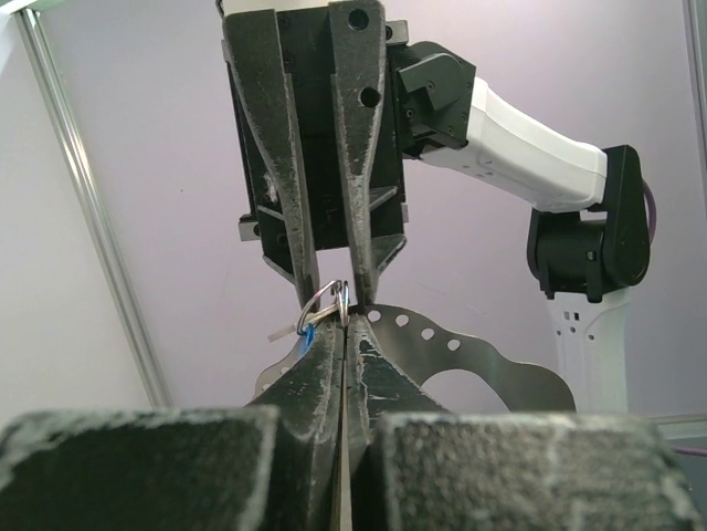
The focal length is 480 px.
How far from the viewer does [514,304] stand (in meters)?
0.788

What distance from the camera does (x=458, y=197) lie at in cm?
77.1

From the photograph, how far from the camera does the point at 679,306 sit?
725 mm

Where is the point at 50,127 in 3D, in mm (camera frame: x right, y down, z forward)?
(-560, -254, 867)

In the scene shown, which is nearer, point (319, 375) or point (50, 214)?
point (319, 375)

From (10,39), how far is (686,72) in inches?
42.73

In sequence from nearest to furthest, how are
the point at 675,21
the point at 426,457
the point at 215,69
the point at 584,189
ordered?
the point at 426,457 < the point at 584,189 < the point at 675,21 < the point at 215,69

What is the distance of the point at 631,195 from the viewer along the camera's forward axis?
0.420 m

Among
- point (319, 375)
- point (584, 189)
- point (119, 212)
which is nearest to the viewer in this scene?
point (319, 375)

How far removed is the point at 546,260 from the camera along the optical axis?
0.460 meters

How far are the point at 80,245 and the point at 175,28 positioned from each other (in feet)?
1.406

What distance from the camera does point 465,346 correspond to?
0.558ft

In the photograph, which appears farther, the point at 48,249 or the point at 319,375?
the point at 48,249

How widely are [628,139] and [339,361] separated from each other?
744 millimetres

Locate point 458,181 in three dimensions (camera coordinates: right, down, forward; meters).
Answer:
(0.169, -0.134, 0.765)

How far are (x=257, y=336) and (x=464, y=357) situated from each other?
2.577ft

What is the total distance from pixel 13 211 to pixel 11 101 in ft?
0.644

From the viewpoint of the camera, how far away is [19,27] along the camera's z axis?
2.746 feet

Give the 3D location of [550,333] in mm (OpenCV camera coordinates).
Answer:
(326, 113, 784)

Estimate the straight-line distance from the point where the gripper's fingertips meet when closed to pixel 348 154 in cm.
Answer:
6.0

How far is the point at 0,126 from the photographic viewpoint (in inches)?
30.41

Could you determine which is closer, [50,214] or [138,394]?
[50,214]

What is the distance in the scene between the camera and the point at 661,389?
2.483 feet

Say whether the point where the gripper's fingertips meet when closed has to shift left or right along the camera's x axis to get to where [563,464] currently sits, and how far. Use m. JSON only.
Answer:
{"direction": "right", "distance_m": 0.016}

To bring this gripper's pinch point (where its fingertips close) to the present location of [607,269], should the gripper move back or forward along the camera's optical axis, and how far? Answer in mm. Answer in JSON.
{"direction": "forward", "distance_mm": 270}

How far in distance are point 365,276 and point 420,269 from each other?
2.193 ft

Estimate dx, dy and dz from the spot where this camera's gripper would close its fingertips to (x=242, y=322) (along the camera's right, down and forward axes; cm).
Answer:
(-21.2, 9.2, 76.5)
